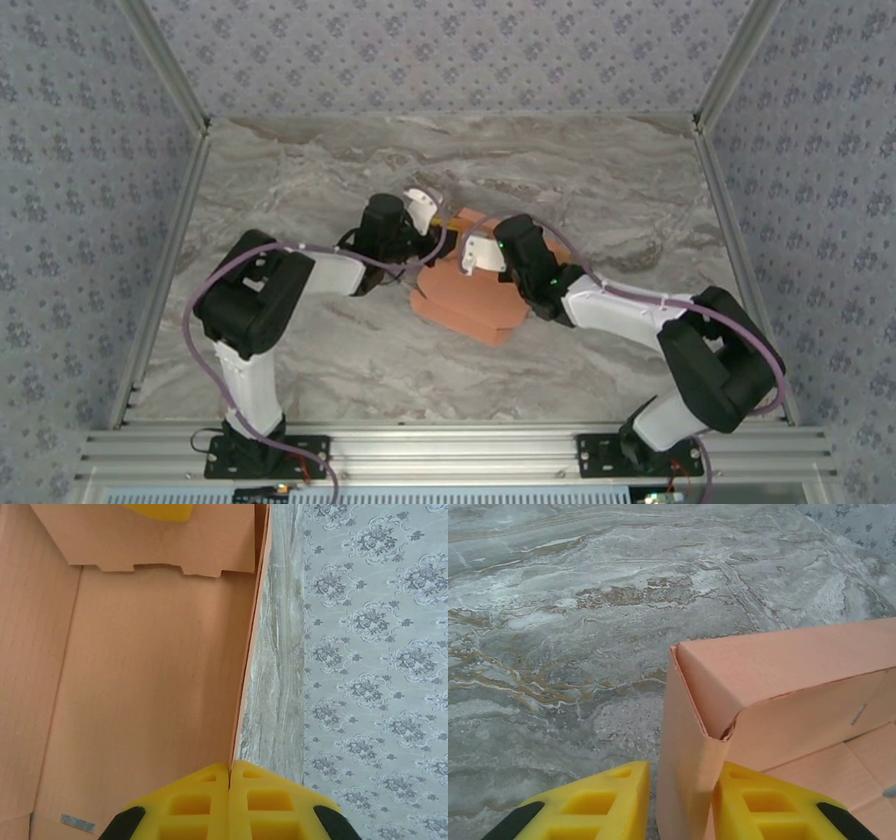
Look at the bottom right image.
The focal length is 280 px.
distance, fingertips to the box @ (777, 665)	4.8 centimetres
